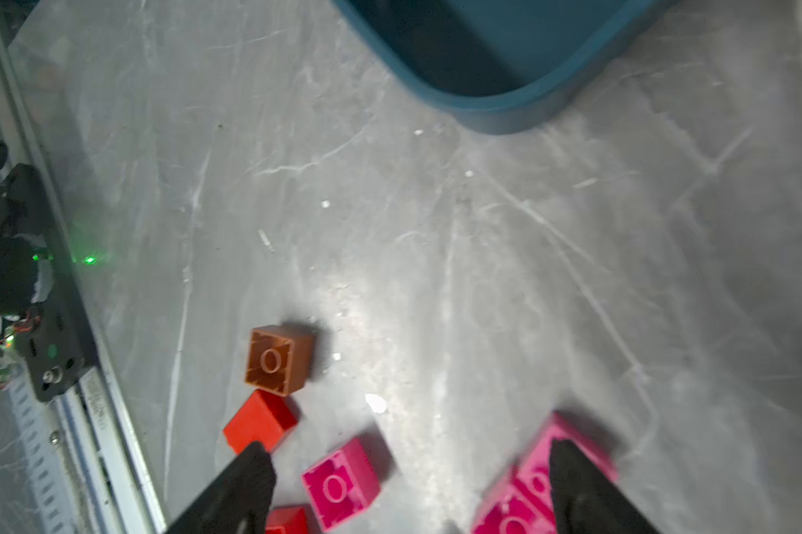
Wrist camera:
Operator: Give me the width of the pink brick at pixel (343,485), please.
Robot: around 0.038 metres
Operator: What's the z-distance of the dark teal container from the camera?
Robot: around 0.207 metres
